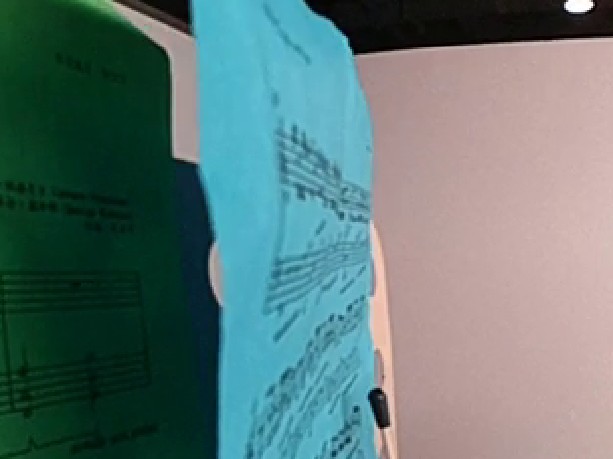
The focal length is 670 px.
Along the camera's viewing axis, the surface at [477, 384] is 0.711 meters out.
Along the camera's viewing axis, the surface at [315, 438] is 0.133 meters out.
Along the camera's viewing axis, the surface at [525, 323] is 0.692 meters out.
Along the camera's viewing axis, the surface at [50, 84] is 0.113 meters out.
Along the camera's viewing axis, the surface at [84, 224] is 0.118 meters out.
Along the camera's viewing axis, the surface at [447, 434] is 0.721 meters out.
